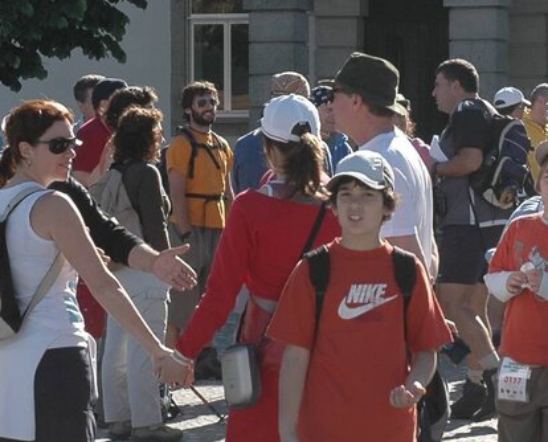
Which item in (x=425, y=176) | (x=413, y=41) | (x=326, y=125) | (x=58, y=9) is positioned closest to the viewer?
(x=425, y=176)

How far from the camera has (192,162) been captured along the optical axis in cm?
1431

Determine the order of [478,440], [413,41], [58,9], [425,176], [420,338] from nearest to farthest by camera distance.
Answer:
[420,338] → [425,176] → [478,440] → [58,9] → [413,41]

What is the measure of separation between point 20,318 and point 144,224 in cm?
499

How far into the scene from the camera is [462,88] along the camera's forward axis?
1271cm

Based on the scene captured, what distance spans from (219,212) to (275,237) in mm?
7009

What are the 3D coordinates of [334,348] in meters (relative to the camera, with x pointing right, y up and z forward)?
(0.19, -0.40, 6.85)

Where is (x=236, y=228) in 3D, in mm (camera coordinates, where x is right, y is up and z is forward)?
(-128, -24, 7471)

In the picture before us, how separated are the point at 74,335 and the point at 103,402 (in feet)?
16.5

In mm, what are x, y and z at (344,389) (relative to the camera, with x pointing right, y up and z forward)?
(219, -522, 6853)

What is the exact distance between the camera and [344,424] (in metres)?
6.82

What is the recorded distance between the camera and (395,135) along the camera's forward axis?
8.57 m

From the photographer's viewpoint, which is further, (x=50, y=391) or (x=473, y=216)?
(x=473, y=216)

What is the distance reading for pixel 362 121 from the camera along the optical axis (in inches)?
331

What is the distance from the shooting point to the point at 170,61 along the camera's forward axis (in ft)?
108

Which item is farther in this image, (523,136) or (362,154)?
(523,136)

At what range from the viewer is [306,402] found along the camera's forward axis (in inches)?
272

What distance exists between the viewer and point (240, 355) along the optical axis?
23.6 ft

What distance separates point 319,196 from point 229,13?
84.6 feet

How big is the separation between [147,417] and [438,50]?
72.7 ft

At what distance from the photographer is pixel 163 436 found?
12224 mm

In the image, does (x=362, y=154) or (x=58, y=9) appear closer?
(x=362, y=154)

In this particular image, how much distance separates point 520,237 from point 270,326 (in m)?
2.35
